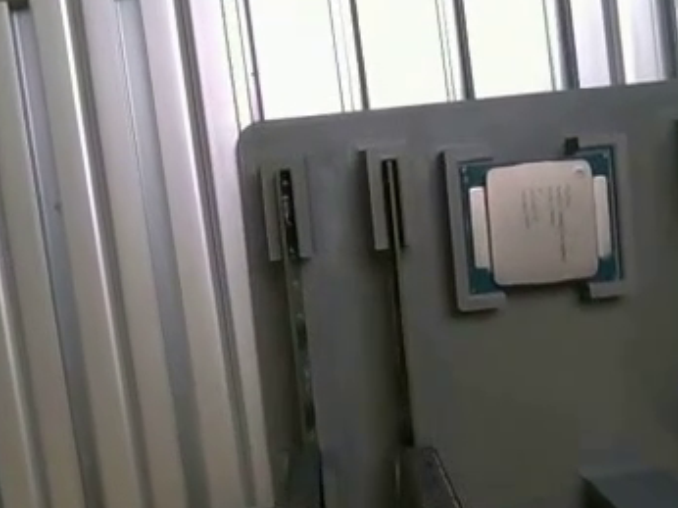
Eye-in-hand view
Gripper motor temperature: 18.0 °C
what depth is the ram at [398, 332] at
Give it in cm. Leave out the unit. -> 28.7
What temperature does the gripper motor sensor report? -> 18.0 °C
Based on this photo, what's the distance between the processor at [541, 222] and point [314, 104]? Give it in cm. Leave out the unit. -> 9.3
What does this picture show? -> A computer processor sits in a holder on a dark grey panel, next to two thin upright strips in slots.
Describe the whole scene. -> A dark grey panel with rounded corners holds a square processor with a metal lid, and two thin strips stand edge-on in slots to its left. Ridged, light metallic profiles run down the left side. Bright pale panels with dark dividing lines are visible along the top.
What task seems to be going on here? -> Handling or sorting computer parts
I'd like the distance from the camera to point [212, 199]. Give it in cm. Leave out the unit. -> 29.2
